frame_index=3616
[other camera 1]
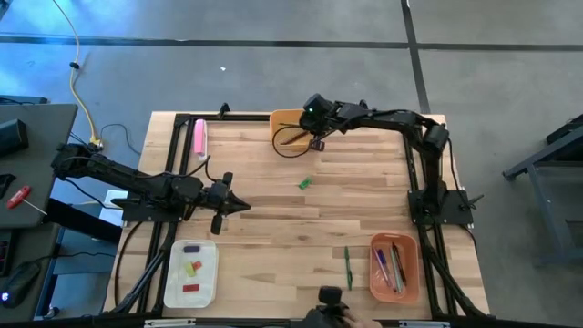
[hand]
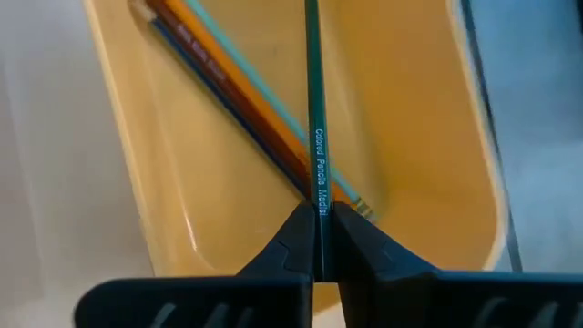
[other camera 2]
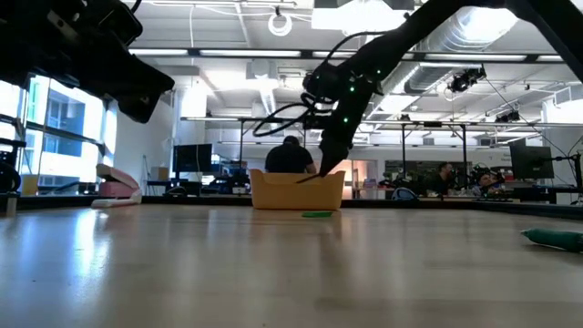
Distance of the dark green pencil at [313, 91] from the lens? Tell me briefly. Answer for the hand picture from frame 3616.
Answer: About 11.2 centimetres from the camera.
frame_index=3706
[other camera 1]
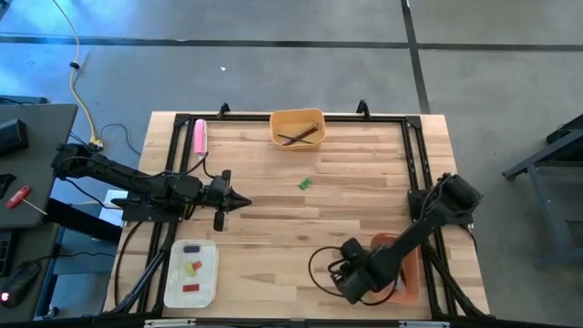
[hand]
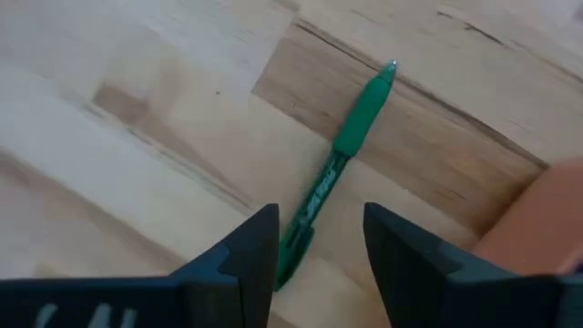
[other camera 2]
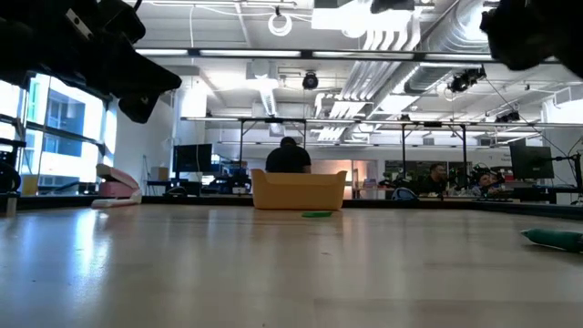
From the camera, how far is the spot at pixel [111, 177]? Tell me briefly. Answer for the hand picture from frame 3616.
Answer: Looks like 15.0 centimetres.
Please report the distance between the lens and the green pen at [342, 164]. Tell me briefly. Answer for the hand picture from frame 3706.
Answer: Roughly 13.7 centimetres from the viewpoint.
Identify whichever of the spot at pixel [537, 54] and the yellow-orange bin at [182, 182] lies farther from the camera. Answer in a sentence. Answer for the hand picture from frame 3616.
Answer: The spot at pixel [537, 54] sits farther back.
